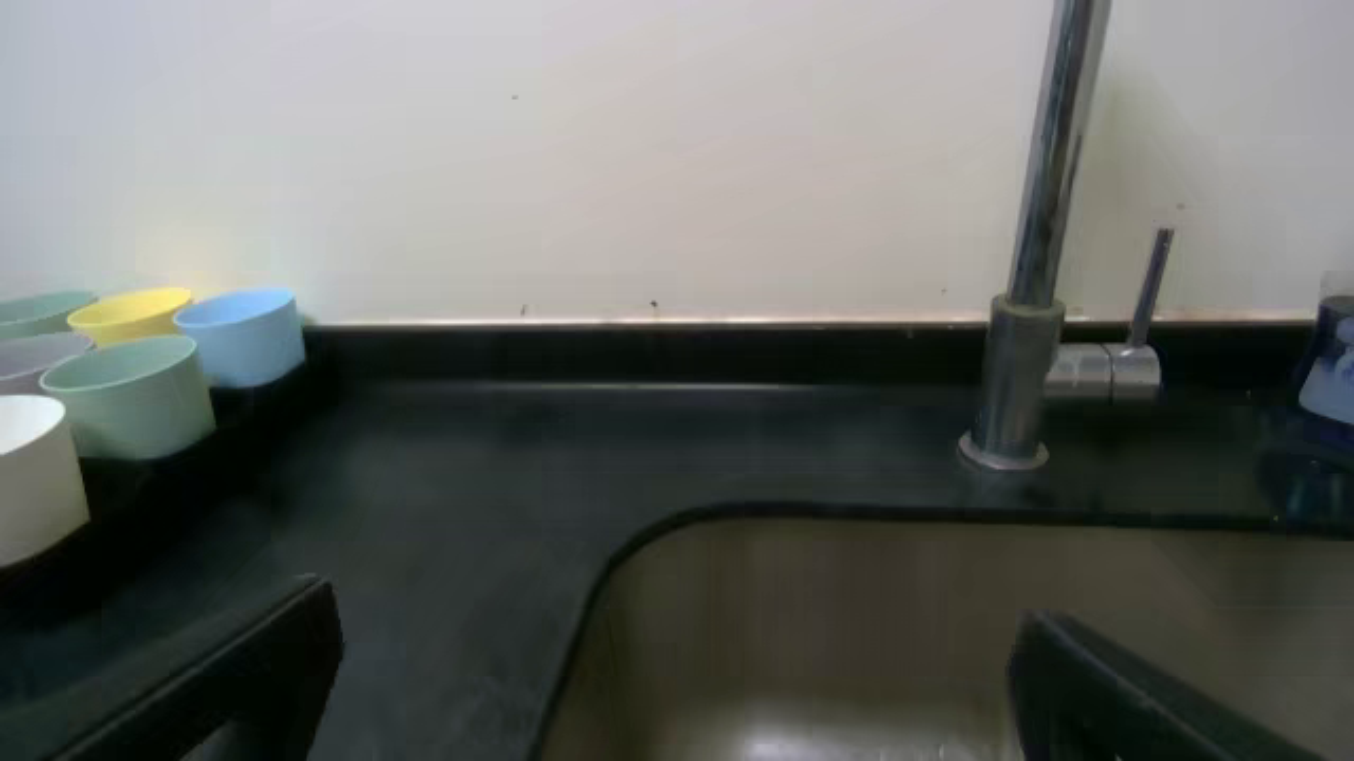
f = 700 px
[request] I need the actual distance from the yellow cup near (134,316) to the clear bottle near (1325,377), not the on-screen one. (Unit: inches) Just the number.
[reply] 31.5
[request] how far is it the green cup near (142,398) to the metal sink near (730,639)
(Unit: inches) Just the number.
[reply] 13.9
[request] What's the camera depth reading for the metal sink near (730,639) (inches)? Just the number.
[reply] 14.6
